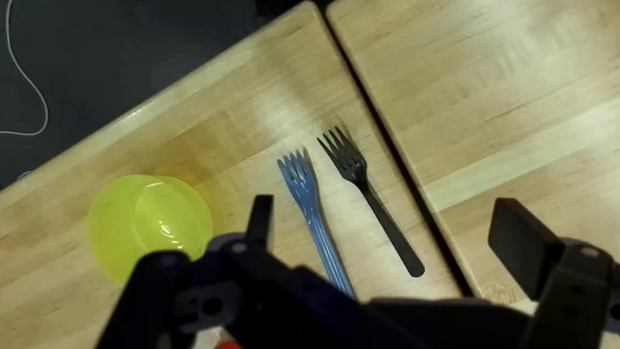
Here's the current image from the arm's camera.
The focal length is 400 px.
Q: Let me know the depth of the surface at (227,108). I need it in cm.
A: 37.8cm
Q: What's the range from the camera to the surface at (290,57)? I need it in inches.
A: 14.0in
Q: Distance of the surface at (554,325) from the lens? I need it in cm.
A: 7.8cm
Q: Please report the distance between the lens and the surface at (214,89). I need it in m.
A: 0.377m
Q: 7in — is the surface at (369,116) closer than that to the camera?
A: no
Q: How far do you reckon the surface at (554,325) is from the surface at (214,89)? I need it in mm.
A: 347mm
